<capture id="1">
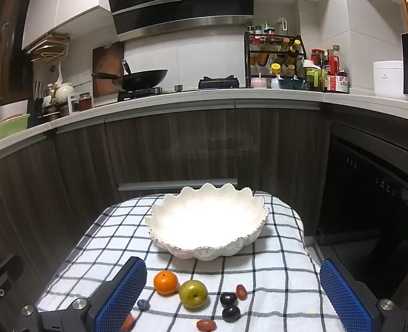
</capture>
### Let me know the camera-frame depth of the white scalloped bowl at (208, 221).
about 0.554 m

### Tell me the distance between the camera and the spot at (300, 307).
about 0.262 m

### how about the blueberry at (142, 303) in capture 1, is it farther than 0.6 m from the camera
no

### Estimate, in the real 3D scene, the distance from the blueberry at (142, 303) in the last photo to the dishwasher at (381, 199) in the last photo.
about 0.629 m

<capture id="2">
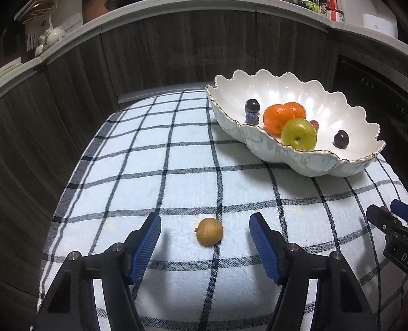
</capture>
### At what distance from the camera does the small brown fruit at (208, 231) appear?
about 0.120 m

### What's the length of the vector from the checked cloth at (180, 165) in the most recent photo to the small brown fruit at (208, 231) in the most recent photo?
about 0.100 m

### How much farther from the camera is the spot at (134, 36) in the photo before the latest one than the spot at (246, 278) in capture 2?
1.128 m

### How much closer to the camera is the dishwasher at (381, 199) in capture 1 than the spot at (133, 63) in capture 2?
0.075 m

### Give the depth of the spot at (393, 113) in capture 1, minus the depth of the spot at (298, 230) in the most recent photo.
0.221 m

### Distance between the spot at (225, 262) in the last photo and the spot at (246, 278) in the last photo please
about 0.022 m

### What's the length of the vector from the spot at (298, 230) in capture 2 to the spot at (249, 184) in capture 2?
about 0.073 m

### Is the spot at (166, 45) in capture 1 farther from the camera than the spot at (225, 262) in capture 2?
yes

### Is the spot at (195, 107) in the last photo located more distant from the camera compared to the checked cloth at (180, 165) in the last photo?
yes

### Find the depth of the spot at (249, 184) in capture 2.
about 0.173 m

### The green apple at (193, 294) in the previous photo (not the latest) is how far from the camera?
about 0.294 m

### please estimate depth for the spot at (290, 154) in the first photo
about 0.877 m

